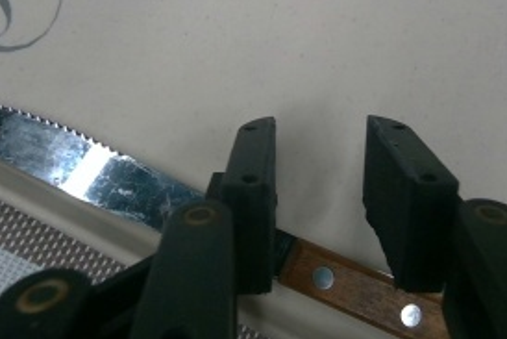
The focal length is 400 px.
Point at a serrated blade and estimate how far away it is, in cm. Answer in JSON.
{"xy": [58, 154], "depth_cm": 10.8}
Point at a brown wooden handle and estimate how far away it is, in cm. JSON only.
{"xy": [363, 295], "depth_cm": 10.8}
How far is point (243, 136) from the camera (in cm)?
9.0
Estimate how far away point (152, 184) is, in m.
0.112
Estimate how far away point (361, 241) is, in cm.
12.2
